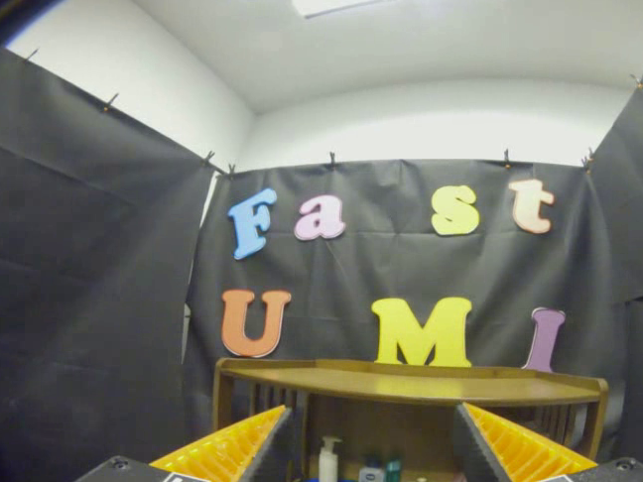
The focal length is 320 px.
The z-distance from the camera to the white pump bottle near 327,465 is 0.550 m.
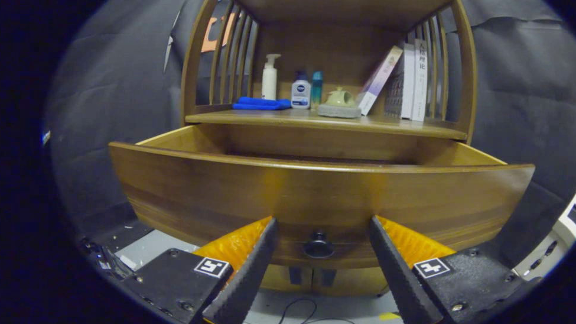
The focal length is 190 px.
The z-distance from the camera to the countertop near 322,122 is 0.289 m.
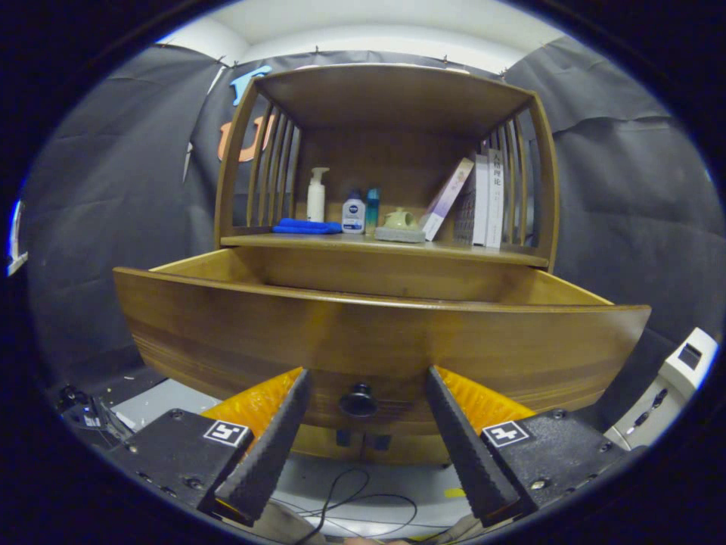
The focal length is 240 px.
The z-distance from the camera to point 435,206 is 0.500 m.
